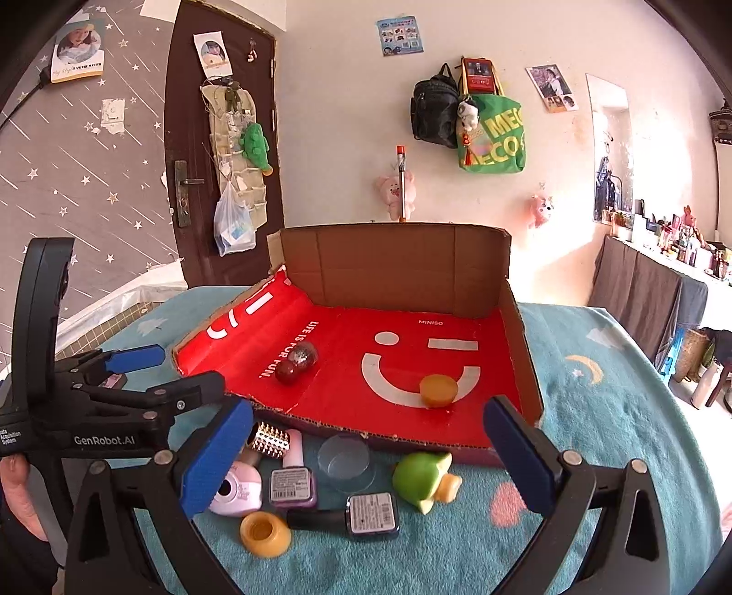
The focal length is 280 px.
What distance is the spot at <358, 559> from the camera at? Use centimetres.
13.5 cm
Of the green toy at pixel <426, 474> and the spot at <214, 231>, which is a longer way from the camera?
the spot at <214, 231>
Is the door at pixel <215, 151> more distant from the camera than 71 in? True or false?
false
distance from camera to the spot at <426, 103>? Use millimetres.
892 mm
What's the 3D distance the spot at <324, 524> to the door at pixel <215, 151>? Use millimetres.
1261 mm
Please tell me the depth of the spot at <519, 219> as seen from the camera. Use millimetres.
1208 mm
